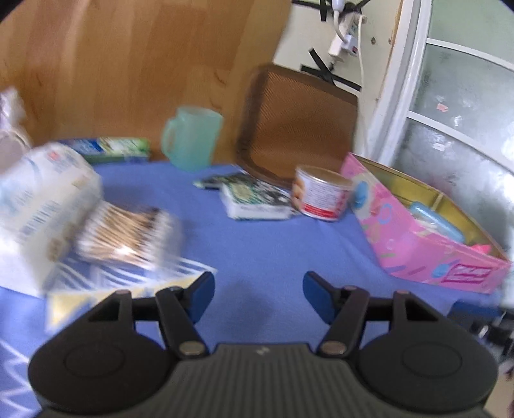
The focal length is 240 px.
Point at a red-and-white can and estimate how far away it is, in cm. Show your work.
Location: (320, 193)
Edges: (292, 186), (347, 200)
Apparent span = sqrt((347 - 292)^2 + (200 - 186)^2) = 57 px
Actual span ≈ 7.8 cm
Distance from the camera = focal length * actual span / apparent span = 240 * 7.8 / 57 = 32.8 cm
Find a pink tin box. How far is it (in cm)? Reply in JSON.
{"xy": [409, 251], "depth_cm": 22.8}
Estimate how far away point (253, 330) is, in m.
0.151
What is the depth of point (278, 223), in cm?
28.5
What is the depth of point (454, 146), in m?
0.474
